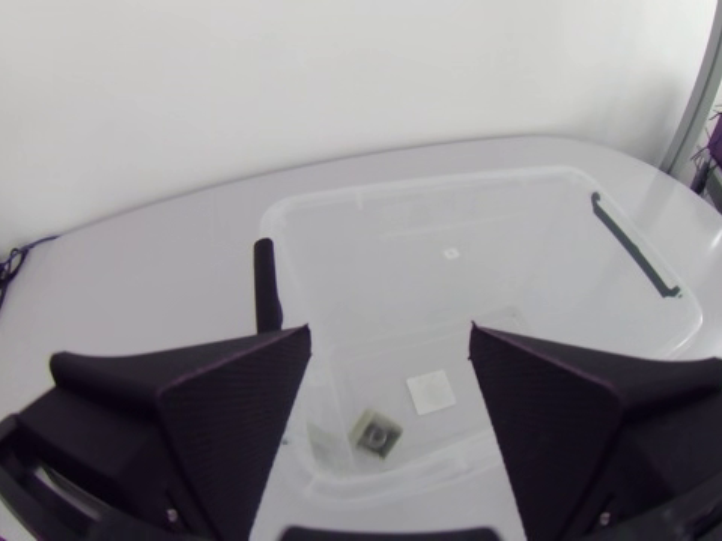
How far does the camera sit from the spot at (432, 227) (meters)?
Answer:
0.266 meters from the camera.
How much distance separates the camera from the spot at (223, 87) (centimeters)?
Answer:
43.0 centimeters from the camera.
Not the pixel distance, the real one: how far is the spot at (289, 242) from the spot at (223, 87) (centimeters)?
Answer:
About 35.4 centimeters apart.
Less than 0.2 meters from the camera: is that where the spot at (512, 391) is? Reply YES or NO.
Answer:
YES
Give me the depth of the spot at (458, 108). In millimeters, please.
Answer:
Its depth is about 586 millimeters.
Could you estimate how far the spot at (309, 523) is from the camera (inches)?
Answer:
9.2 inches, roughly.
